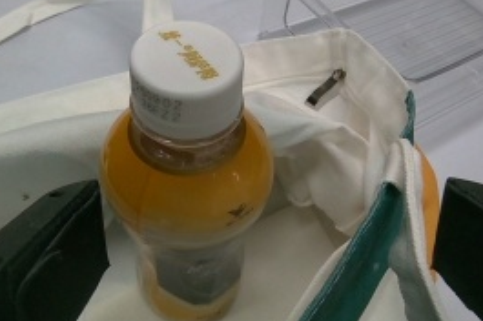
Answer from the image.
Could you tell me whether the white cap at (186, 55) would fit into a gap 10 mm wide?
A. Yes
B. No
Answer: B
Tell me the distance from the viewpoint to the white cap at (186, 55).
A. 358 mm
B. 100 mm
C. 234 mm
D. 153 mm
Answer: B
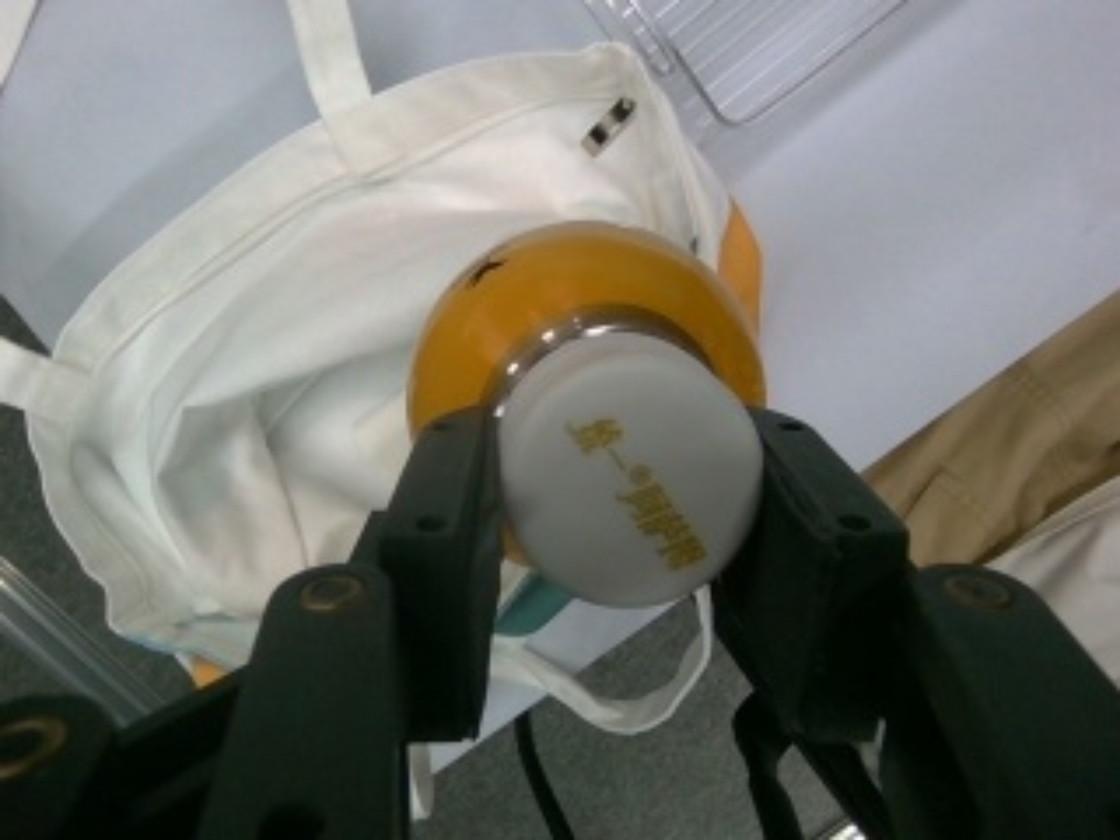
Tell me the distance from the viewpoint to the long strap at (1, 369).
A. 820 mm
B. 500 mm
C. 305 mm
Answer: C
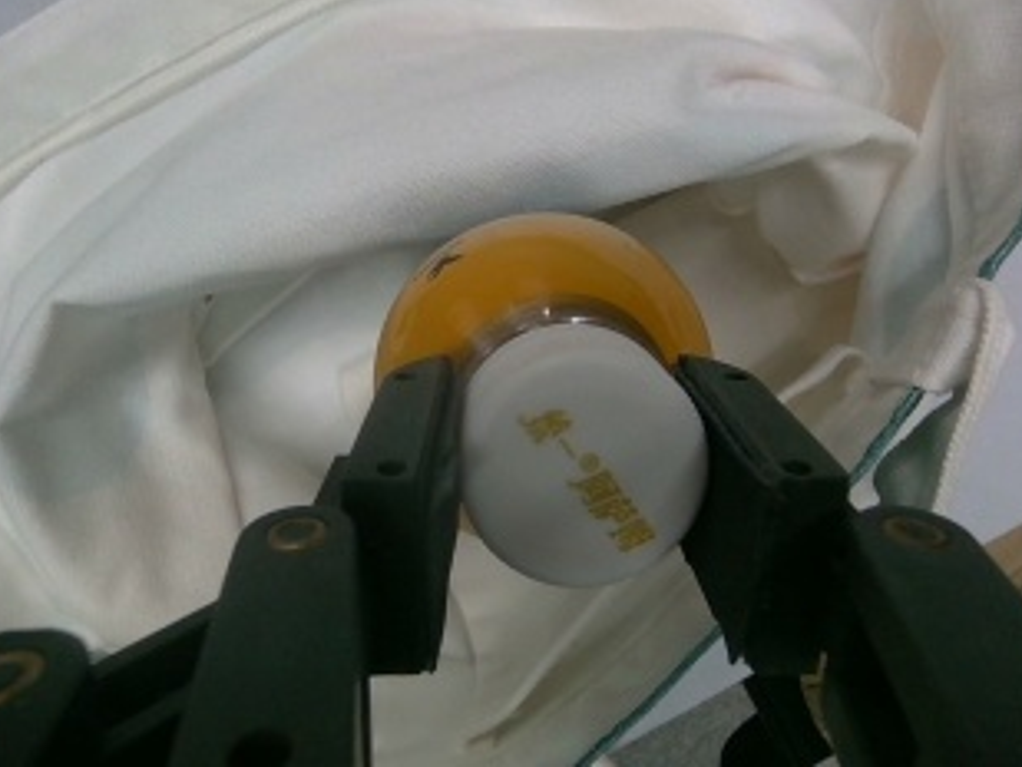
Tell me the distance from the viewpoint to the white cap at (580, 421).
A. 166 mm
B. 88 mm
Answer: B
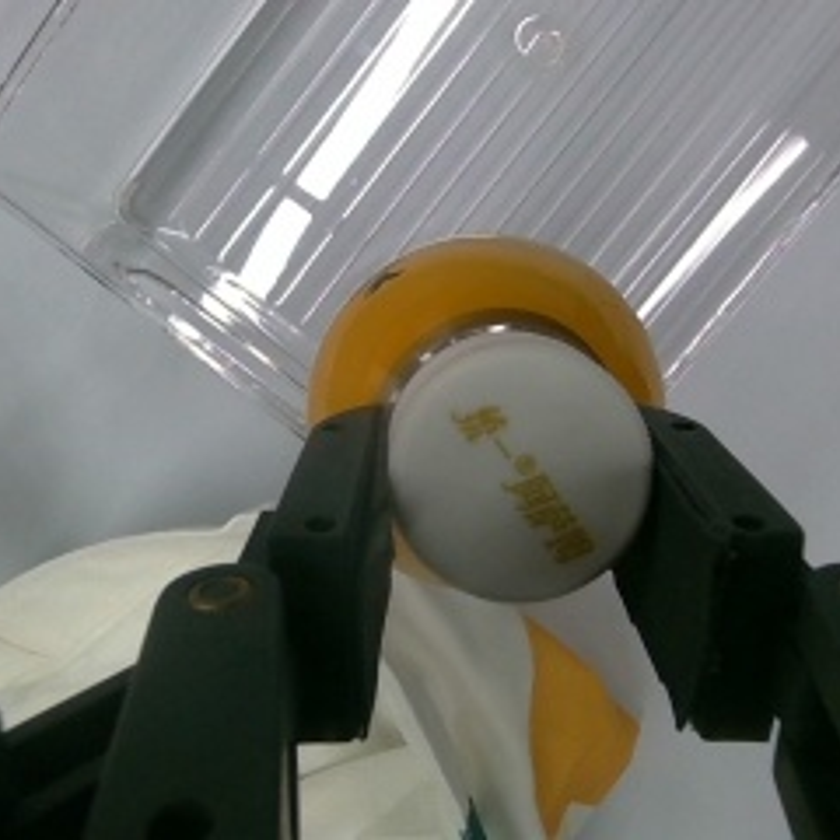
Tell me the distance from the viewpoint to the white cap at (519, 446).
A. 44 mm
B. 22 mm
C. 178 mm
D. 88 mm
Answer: D
